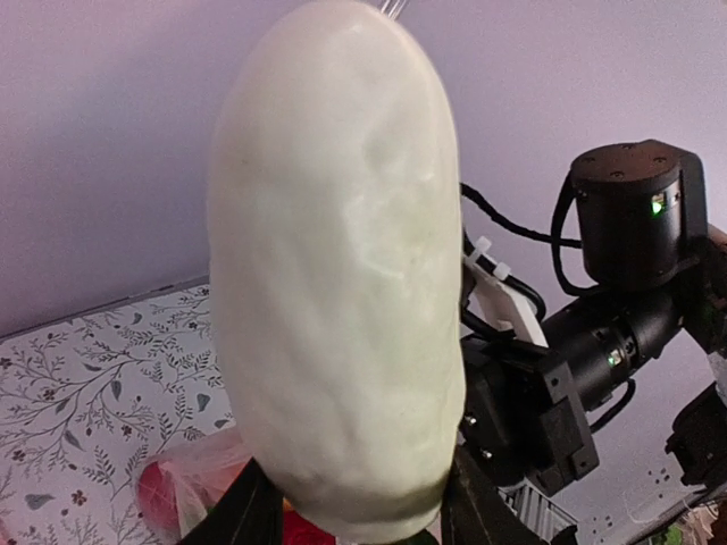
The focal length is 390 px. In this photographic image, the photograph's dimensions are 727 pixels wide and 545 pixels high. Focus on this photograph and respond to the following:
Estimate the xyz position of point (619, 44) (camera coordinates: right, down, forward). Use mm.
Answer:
(406, -348, 441)

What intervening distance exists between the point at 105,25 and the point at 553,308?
2.312 feet

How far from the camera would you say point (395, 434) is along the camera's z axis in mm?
71

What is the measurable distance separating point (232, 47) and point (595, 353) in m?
0.49

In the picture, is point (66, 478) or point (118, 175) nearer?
point (66, 478)

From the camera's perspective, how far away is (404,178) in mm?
61

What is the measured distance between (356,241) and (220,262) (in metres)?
0.03

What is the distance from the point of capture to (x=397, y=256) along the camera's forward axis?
6.3 centimetres

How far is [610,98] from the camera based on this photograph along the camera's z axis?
47.0cm

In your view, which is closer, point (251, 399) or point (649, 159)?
point (251, 399)

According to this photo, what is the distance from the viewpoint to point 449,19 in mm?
551

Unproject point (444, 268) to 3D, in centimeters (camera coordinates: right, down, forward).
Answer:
(1.5, 0.0, 6.9)

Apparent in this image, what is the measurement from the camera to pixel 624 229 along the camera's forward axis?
146mm

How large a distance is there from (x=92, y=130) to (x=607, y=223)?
0.46m

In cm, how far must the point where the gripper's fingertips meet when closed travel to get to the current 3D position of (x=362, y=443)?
3.0

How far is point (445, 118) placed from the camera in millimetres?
64

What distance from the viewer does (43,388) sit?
1.111 ft

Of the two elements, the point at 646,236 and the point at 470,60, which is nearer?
the point at 646,236

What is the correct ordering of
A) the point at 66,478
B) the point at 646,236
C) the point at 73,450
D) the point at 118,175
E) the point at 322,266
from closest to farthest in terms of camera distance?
the point at 322,266
the point at 646,236
the point at 66,478
the point at 73,450
the point at 118,175

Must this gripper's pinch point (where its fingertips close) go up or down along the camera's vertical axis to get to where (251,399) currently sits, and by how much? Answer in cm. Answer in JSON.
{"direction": "up", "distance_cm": 2.5}

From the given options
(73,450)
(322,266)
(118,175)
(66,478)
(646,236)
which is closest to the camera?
(322,266)

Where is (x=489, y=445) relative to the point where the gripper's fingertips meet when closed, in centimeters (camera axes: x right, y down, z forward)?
(5.9, 3.1, 6.6)

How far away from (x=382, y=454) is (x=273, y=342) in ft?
0.10

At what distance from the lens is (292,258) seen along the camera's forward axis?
0.06m

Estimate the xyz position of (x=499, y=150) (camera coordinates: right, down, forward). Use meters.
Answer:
(0.219, -0.184, 0.565)

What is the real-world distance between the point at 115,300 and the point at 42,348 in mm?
164

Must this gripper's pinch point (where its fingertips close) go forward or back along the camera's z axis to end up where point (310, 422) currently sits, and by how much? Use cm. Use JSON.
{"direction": "back", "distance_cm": 2.4}
